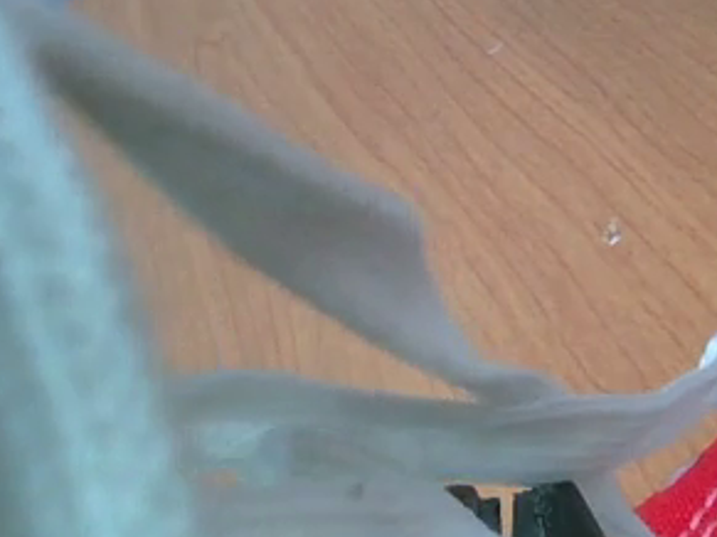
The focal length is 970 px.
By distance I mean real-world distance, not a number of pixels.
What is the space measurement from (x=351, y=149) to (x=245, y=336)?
6.9 cm

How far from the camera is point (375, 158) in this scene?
0.306m

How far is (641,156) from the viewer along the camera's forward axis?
22.8 centimetres

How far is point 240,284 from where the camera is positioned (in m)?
0.326

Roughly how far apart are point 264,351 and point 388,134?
7.7 cm

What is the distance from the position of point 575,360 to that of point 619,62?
86 millimetres

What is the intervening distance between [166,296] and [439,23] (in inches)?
5.34

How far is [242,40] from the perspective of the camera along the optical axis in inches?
16.39

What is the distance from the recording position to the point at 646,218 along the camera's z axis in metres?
0.219

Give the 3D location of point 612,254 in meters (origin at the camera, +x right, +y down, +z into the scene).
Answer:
(0.059, -0.003, 0.221)

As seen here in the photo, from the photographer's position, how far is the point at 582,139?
9.67 inches

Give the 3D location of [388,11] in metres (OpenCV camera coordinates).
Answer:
(0.011, -0.093, 0.345)

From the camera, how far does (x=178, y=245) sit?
365mm

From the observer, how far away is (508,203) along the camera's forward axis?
25.4 cm

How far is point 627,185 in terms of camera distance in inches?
8.95

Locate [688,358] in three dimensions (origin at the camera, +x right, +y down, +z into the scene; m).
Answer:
(0.068, 0.019, 0.194)
